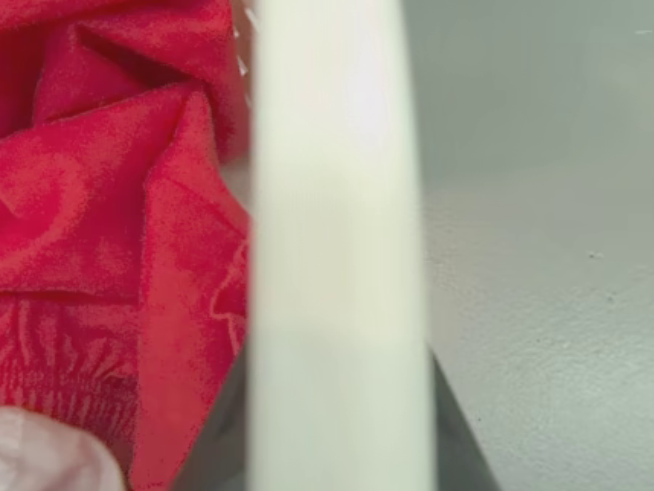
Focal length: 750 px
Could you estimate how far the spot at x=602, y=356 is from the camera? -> 19.3 centimeters
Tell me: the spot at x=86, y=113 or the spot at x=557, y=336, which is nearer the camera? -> the spot at x=86, y=113
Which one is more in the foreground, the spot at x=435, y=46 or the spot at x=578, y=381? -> the spot at x=578, y=381
